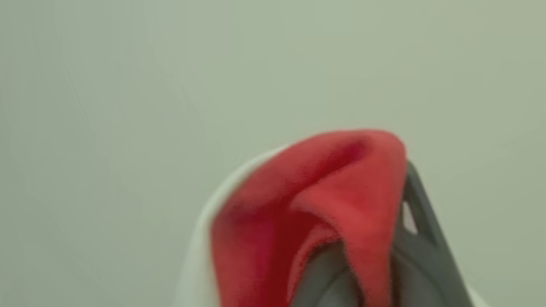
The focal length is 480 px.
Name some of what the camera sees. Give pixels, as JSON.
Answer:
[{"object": "red garment", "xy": [316, 198]}]

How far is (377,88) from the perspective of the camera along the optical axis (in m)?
0.697

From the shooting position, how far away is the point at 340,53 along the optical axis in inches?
27.39

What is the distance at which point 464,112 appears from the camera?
695 mm

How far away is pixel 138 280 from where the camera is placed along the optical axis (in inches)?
27.59

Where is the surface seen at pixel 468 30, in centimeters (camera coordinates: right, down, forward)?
(28.7, -18.2, 69.1)

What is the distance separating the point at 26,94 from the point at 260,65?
305mm

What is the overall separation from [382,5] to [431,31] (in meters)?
0.080

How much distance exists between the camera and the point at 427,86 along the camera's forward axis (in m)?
0.695

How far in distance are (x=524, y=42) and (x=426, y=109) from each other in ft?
0.598

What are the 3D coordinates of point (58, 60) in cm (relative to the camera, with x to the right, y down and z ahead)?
(-27.6, -12.0, 70.2)

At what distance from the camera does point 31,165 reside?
2.294 ft

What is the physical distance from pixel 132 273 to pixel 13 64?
0.313 m

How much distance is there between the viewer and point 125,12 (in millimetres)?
699

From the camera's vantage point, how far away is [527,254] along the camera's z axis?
0.696 meters
